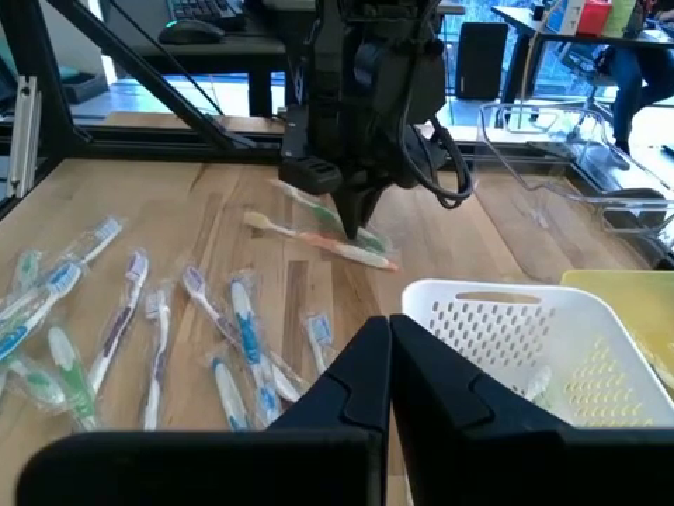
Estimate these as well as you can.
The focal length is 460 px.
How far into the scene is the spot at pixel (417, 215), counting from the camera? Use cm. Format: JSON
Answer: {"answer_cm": 55.9}
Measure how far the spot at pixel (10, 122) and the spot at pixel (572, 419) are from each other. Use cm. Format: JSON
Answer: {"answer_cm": 77.0}
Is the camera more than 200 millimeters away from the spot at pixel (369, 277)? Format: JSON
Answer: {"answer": true}
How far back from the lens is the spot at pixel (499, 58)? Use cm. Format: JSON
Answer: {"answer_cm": 311.9}
